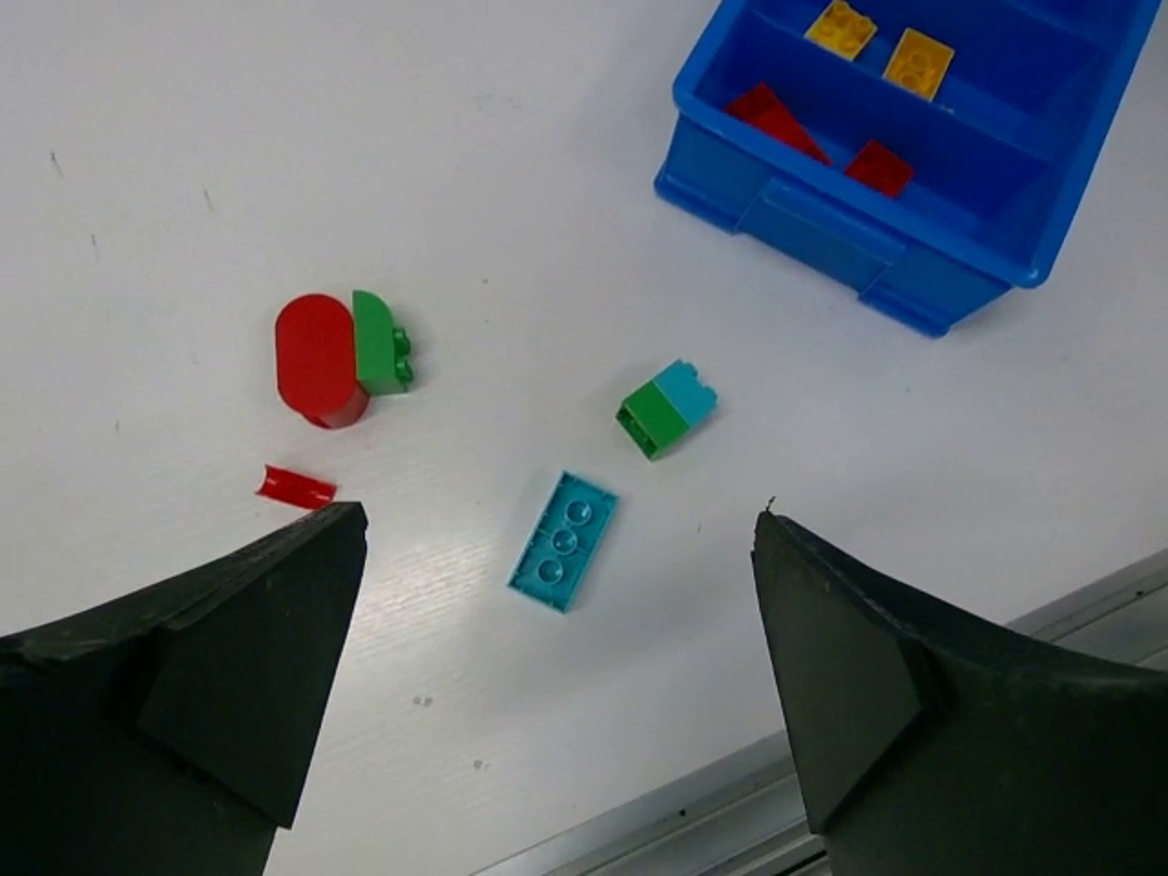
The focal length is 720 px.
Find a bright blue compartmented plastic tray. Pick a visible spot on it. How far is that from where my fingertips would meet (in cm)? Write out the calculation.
Where the fingertips would meet: at (554, 525), depth ~ 14.9 cm
Bright blue compartmented plastic tray: at (988, 219), depth ~ 41.8 cm
Ahead = object depth - fingertip depth = 41.8 - 14.9 = 26.9 cm
Right of the fingertips ~ 24.4 cm
Down from the fingertips ~ -14.9 cm
Distance = sqrt(ahead**2 + right**2 + down**2) = sqrt(26.9**2 + 24.4**2 + (-14.9)**2) = 39.3 cm
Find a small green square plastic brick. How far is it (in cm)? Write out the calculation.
Position in the image: (384, 342)
Edges: (380, 300), (386, 393)
Span in pixels = sqrt((386 - 380)**2 + (393 - 300)**2) = 93 px
Physical span ~ 4.7 cm
Distance from the camera = focal length * physical span / span in pixels = 720 * 4.7 / 93 = 36.4 cm
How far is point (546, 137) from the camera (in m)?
0.420
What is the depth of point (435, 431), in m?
0.379
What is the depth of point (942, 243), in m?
0.331
